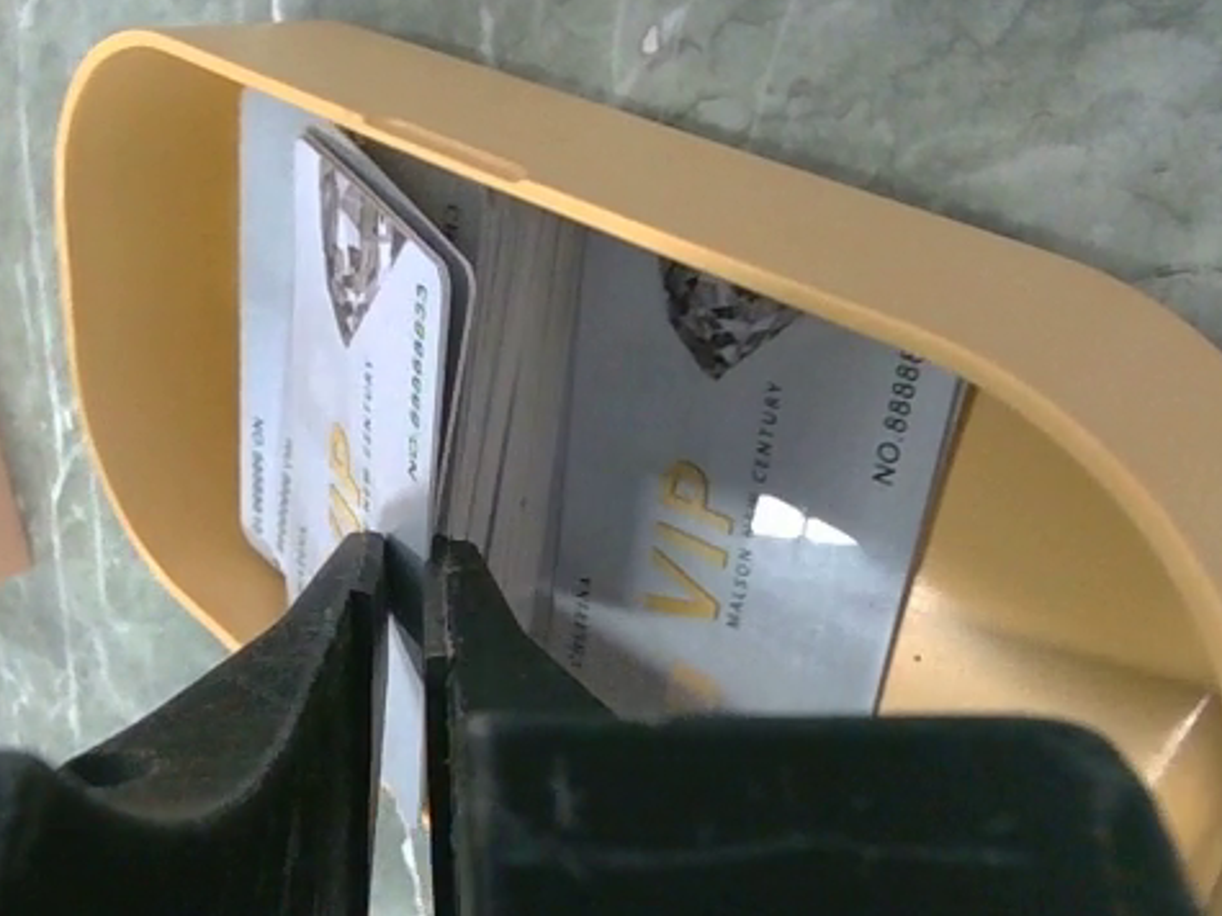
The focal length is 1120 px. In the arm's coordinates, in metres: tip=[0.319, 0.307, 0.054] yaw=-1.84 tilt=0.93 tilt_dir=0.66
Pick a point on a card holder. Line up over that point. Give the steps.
Card holder: at (1122, 600)
Spot straight below the gripper: (544, 511)
Offset right in the picture ≈ 0.073 m
Offset up in the picture ≈ 0.009 m, ignoring height (the point only appears below the landing spot because of the viewpoint)
Picture right, in the arm's axes = (cos(yaw), sin(yaw)) = (cos(-1.84), sin(-1.84)) = (-0.266, -0.964)
Picture up, in the arm's axes = (-sin(yaw), cos(yaw)) = (0.964, -0.266)
Move = offset right × picture right + offset up × picture up = 0.073 × (-0.266, -0.964) + 0.009 × (0.964, -0.266) = (-0.011, -0.073) m
New position = tip + move = (0.319, 0.307) + (-0.011, -0.073) = (0.308, 0.234) m
Distance to move = √((-0.011)² + (-0.073)²) = 0.074 m
Lined up before moving (within 0.02 m)? 0.074 ≥ 0.02, so no
